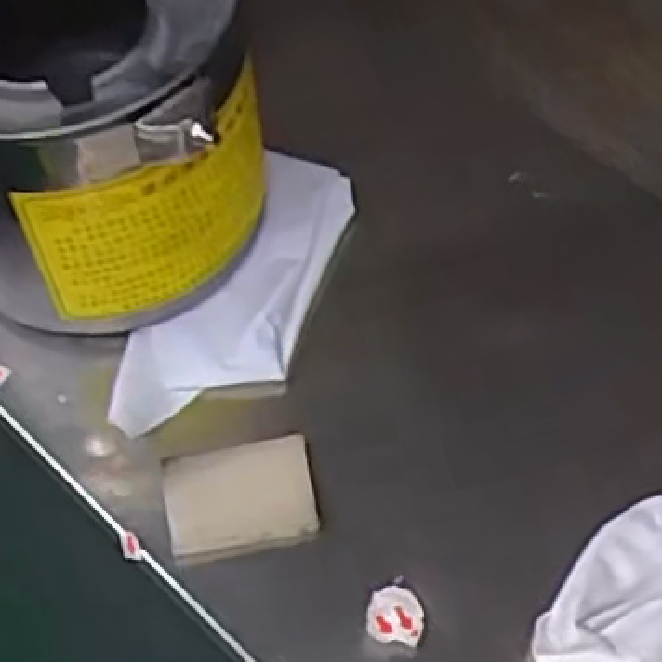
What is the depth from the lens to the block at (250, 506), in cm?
41.8
